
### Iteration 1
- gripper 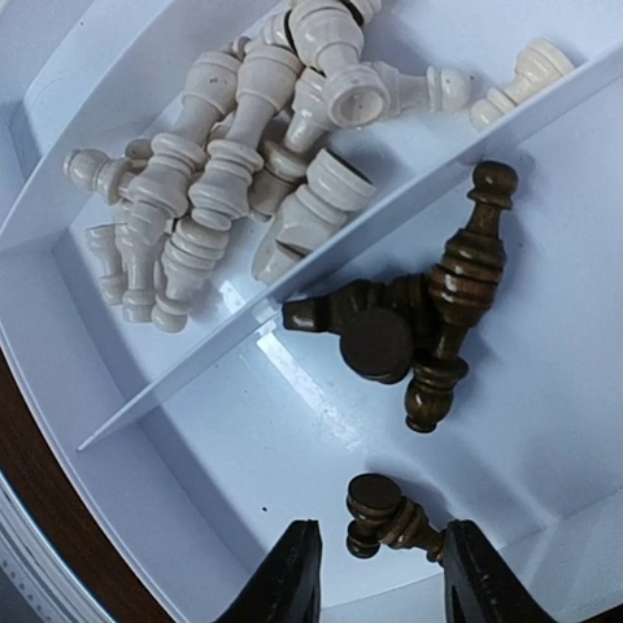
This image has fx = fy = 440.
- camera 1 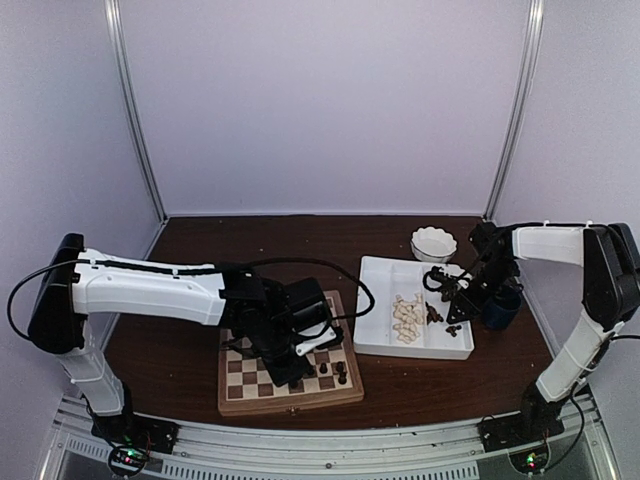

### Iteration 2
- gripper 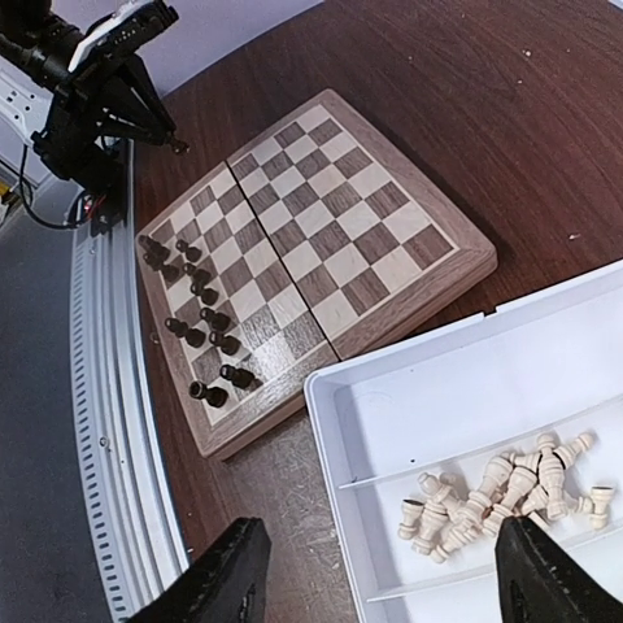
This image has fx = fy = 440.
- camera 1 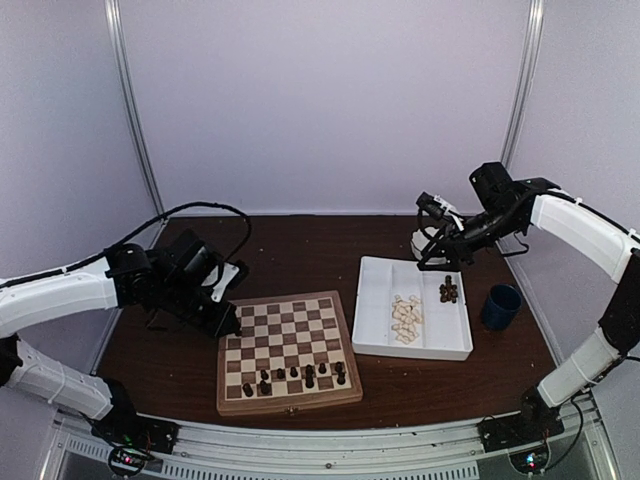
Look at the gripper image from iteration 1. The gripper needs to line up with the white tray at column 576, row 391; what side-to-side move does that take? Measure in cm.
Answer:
5.2 centimetres right, approximately.
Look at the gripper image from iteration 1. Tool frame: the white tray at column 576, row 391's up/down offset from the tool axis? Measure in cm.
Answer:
Move 2.3 centimetres up.
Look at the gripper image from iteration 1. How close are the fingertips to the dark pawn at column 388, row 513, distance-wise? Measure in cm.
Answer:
Roughly 2.1 centimetres.
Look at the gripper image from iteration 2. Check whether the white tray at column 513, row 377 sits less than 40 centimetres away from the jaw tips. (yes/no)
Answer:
yes
